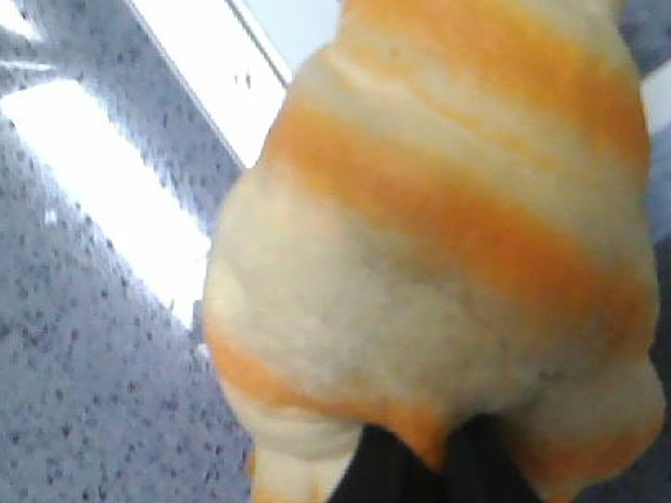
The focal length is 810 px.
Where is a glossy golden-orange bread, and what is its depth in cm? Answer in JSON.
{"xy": [432, 258], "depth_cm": 10.2}
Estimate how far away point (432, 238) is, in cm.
10.2
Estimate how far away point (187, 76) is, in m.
0.20
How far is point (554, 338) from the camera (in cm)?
10.6
